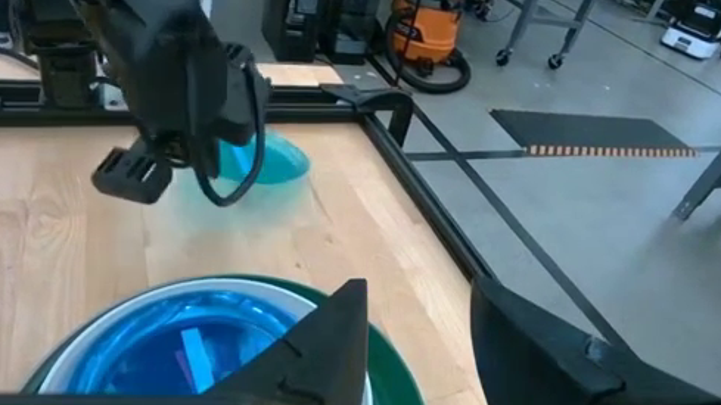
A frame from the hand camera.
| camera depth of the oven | No oven in this image |
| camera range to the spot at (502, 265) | 1.9 meters |
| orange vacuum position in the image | (428, 27) |
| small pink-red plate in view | 0 |
